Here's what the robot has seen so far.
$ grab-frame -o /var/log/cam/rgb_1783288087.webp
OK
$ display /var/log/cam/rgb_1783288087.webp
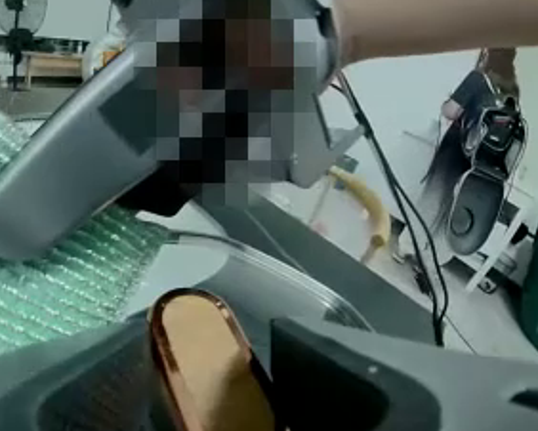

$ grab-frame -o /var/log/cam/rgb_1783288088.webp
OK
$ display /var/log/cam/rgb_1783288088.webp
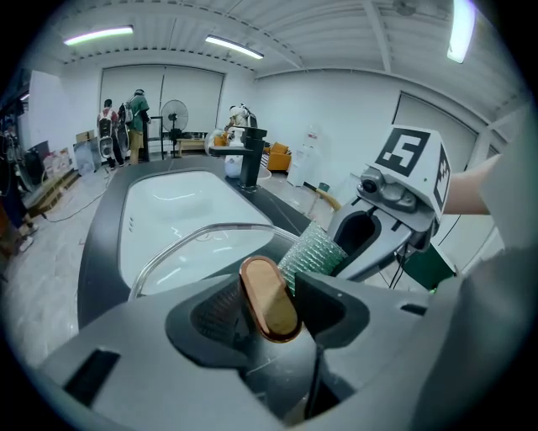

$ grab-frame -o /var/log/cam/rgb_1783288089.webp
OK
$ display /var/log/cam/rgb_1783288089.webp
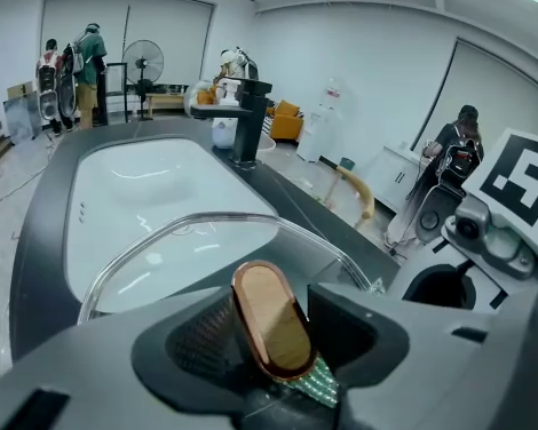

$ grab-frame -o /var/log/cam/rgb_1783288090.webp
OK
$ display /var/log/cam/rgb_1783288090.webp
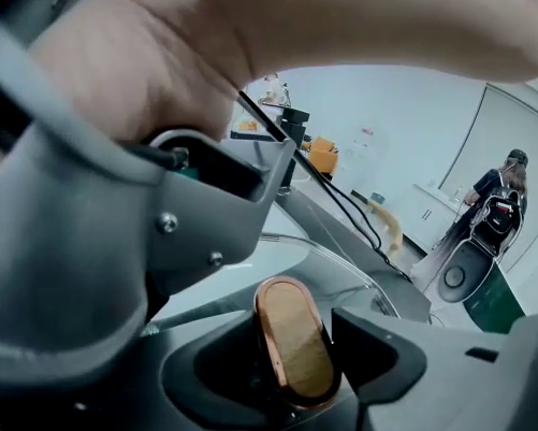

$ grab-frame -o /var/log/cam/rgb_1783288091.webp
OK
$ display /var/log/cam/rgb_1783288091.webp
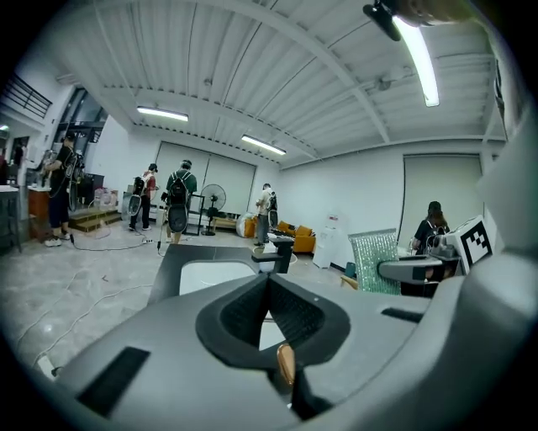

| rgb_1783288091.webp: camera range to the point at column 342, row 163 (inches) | 113.9 |
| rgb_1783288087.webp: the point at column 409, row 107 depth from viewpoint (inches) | 94.8 |
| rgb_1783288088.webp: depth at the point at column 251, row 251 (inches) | 8.1 |
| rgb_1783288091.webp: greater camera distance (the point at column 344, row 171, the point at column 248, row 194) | point at column 248, row 194 |
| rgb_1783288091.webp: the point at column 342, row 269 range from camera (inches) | 95.9 |
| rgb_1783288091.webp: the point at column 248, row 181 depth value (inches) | 188.5 |
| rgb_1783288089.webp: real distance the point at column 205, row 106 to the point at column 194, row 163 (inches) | 6.4 |
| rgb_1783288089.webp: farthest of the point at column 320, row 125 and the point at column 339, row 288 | point at column 320, row 125 |
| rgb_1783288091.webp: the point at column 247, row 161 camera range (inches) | 178.4 |
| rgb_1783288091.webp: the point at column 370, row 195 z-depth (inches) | 87.7 |
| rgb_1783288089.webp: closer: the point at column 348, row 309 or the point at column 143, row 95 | point at column 348, row 309 |
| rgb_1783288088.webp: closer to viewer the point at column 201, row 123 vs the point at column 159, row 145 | point at column 159, row 145 |
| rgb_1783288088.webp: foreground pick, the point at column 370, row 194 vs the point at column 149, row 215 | point at column 370, row 194 |
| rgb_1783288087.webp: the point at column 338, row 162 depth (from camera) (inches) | 108.7 |
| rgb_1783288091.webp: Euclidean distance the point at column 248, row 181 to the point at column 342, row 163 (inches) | 129.7 |
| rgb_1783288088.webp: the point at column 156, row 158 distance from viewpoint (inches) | 91.0 |
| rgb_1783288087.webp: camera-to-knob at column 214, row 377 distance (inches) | 2.9 |
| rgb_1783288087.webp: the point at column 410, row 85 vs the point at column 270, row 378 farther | point at column 410, row 85 |
